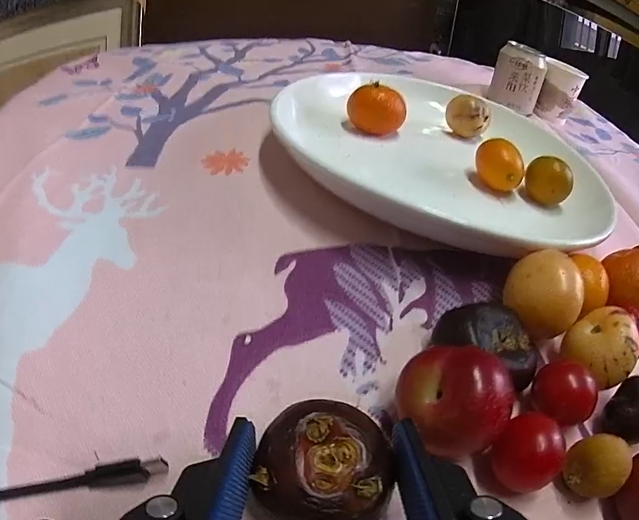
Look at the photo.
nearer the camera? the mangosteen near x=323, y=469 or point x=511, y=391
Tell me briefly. the mangosteen near x=323, y=469
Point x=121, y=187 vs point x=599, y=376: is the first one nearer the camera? No
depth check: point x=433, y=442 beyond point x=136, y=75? No
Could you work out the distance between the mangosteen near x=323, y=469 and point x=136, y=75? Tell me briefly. Around 482 mm.
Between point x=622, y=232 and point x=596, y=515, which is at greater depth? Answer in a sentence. My answer is point x=622, y=232.
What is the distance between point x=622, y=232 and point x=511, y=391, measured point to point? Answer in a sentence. It's about 265 mm.
